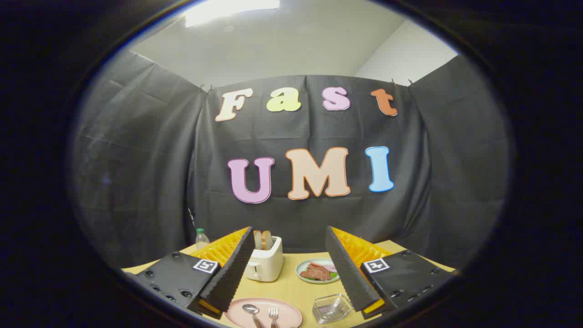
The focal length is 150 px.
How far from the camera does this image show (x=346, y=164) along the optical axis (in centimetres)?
74.4

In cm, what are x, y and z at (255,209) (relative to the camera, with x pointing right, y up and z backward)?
(-21.1, -24.6, -76.9)

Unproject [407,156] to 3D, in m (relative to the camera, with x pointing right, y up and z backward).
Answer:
(0.668, 0.095, -0.690)

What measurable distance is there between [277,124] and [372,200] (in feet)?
2.334

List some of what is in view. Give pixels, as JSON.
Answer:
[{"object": "bench", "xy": [287, 287]}]

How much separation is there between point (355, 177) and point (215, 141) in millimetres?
858

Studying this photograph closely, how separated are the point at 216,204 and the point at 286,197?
435mm

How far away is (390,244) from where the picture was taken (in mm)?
580

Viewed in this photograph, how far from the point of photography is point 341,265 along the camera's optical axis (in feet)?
0.280

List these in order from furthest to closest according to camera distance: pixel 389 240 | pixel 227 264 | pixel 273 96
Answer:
pixel 273 96 → pixel 389 240 → pixel 227 264

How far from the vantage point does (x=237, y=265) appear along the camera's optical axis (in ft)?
0.262

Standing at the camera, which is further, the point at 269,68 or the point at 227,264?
the point at 269,68

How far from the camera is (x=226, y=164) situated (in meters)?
0.808

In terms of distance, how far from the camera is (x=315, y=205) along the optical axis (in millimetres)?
743

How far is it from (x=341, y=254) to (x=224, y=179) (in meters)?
0.833

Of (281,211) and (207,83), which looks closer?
(281,211)

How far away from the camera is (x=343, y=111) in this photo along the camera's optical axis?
0.771m

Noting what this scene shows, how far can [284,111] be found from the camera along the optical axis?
804 millimetres
